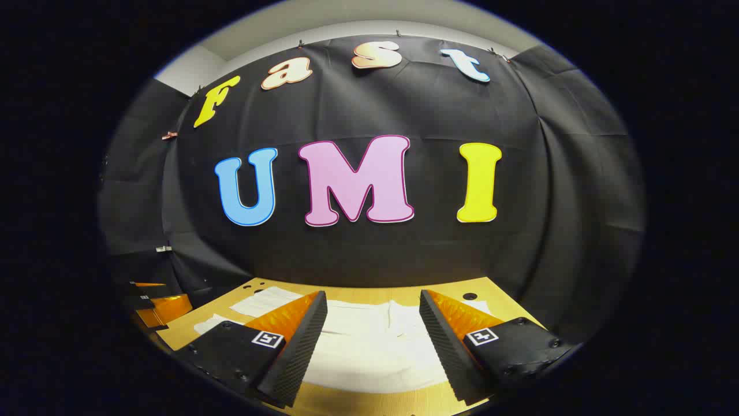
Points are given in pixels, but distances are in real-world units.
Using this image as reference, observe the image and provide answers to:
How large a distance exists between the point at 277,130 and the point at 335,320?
79.4cm

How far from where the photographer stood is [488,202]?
23.15 inches

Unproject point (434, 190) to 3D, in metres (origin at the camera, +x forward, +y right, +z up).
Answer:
(0.600, 0.217, 0.084)

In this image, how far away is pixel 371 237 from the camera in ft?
2.14

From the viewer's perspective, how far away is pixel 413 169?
587 mm

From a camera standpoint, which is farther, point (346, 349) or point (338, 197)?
point (338, 197)

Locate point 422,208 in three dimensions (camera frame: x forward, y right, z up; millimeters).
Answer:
(616, 177, 17)

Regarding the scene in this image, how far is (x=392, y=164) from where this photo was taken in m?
0.58

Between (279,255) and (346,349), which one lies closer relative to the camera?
(346,349)

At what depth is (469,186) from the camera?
0.58 metres

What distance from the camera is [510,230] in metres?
0.61

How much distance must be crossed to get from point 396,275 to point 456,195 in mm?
407

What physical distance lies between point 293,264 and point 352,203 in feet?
1.29

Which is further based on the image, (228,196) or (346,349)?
(228,196)

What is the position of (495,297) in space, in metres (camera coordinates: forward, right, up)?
(0.514, 0.474, -0.364)

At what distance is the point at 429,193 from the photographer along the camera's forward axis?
1.974ft

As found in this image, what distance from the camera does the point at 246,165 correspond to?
0.61 metres

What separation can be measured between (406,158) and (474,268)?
0.57 metres

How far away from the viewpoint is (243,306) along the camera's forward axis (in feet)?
1.66

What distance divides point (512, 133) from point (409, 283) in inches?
32.83

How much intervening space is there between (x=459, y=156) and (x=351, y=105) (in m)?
0.44
